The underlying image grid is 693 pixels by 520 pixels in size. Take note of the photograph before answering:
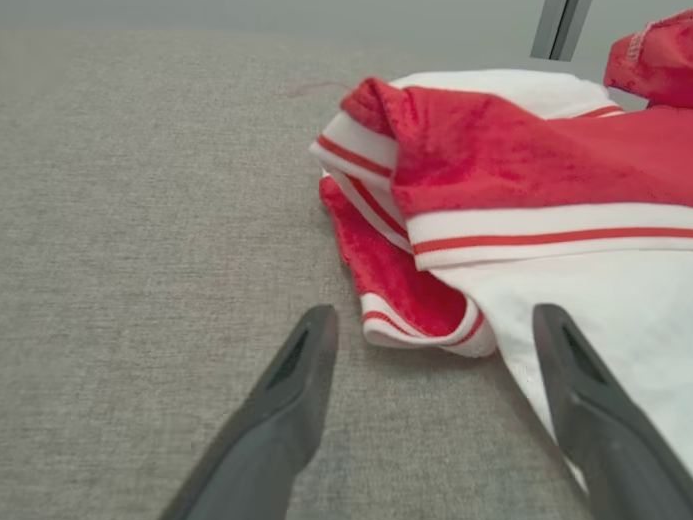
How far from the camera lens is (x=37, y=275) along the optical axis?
17.8 cm

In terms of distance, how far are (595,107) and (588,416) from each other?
18.5 cm

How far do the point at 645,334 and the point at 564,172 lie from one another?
60mm

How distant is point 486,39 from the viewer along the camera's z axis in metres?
0.637

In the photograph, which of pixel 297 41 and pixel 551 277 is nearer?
pixel 551 277

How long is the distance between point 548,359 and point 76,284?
151 millimetres

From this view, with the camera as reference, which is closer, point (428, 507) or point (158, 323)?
point (428, 507)

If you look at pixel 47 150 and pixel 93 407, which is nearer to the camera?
pixel 93 407

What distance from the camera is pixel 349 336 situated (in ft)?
0.521

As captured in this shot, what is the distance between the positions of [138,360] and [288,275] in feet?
0.170

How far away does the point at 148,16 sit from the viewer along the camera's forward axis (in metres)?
0.636

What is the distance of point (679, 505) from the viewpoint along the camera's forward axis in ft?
0.177

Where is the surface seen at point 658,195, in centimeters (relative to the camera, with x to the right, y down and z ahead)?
(11.2, -2.4, 16.1)

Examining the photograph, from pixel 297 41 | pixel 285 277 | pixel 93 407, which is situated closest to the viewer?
pixel 93 407

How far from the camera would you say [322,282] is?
17.5cm

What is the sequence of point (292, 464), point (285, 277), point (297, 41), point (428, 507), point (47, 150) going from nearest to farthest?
point (292, 464) < point (428, 507) < point (285, 277) < point (47, 150) < point (297, 41)

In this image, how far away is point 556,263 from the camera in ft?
0.491

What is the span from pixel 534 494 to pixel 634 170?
0.384ft

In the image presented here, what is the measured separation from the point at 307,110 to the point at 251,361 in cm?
15.7

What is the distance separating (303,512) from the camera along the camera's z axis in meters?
0.122

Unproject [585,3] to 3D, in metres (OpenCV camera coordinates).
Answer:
(0.310, -0.340, 0.609)

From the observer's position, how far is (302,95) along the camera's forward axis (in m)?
0.283

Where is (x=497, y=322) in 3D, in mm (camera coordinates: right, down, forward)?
(43, 18, 137)
